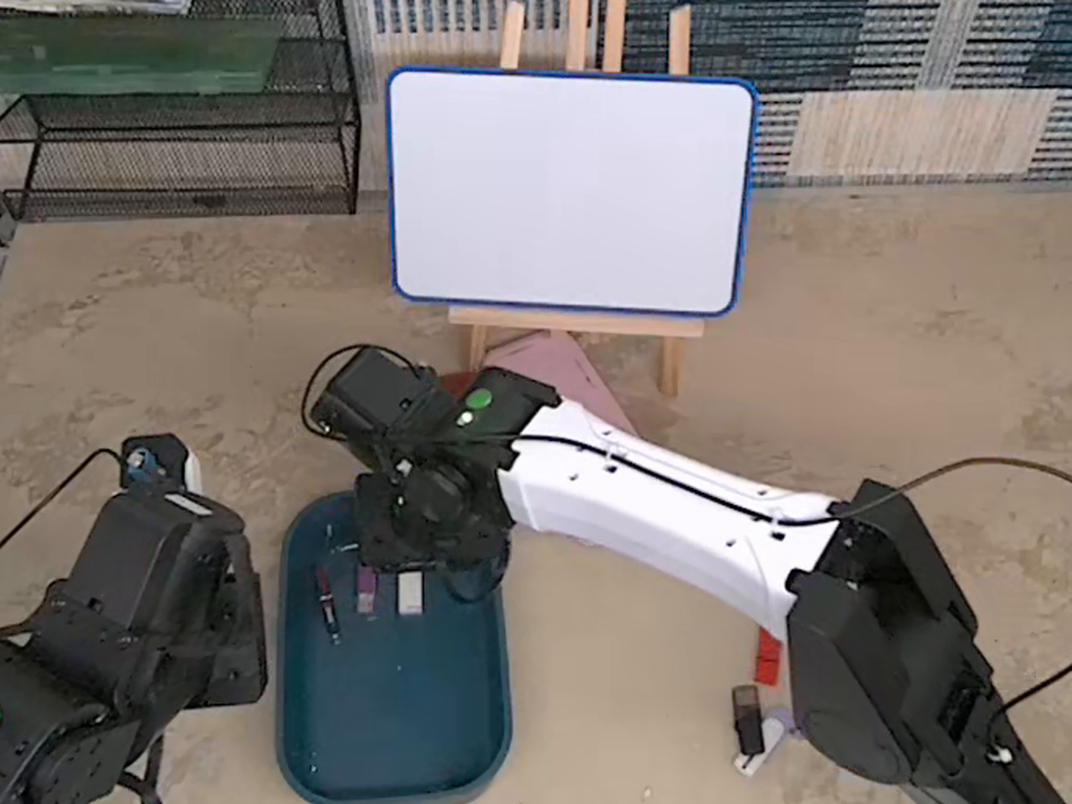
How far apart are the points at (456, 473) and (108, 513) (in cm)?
20.1
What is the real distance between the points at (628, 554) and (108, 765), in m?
0.273
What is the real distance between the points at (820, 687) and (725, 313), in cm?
49.6
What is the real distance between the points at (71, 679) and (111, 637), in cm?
2.7
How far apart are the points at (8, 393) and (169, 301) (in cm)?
17.1
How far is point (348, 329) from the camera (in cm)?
113.6
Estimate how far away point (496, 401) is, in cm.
68.2
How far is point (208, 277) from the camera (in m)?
1.172
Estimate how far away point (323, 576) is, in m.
0.959
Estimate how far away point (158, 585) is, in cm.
52.5
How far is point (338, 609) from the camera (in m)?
0.942
